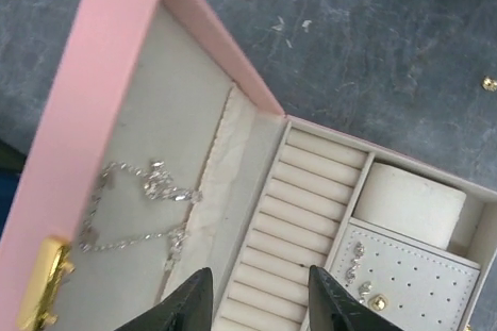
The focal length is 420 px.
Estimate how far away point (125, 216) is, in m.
0.19
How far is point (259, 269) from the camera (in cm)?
30.8
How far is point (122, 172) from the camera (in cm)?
17.8
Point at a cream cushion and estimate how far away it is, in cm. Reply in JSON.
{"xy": [408, 201], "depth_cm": 29.3}
